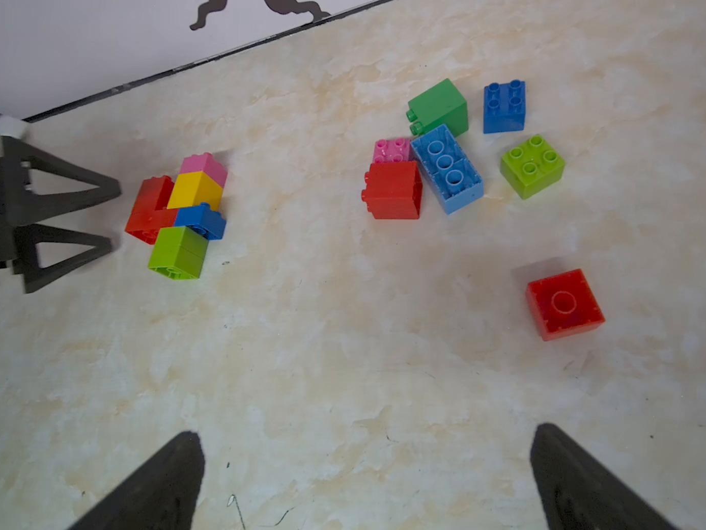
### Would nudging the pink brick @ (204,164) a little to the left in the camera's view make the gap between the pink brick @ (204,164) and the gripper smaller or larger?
Larger

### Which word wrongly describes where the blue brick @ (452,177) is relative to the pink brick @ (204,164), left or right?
Left

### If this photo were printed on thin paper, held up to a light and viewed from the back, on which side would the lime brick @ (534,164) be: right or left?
Left

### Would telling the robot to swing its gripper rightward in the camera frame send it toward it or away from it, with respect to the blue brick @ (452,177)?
Toward it

